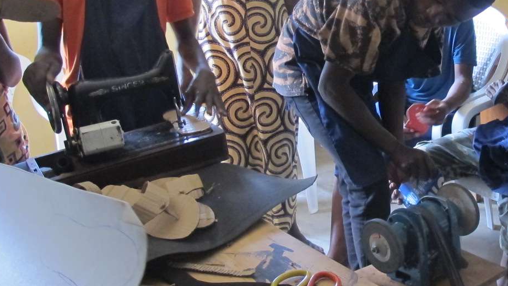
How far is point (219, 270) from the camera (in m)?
1.255
